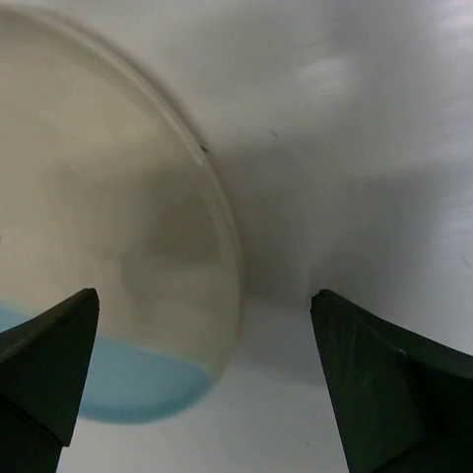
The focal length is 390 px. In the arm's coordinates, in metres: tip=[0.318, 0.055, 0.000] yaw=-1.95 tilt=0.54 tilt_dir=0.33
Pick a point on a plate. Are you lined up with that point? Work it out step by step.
Plate: pixel (48, 177)
Where the gripper would land: (213, 284)
Offset right in the image ~ -0.075 m
Offset up in the image ~ 0.037 m
Image right, in the arm's axes = (cos(yaw), sin(yaw)) = (cos(-1.95), sin(-1.95)) = (-0.370, -0.929)
Image up, in the arm's axes = (-sin(yaw), cos(yaw)) = (0.929, -0.370)
Move = offset right * image right + offset up * image up = -0.075 * (-0.370, -0.929) + 0.037 * (0.929, -0.370) = (0.062, 0.056) m
Goal = tip + move = (0.318, 0.055) + (0.062, 0.056) = (0.380, 0.111) m
Distance to move = sqrt(0.062**2 + 0.056**2) = 0.084 m
Lined up (within 0.02 m)? 0.084 >= 0.02, so no
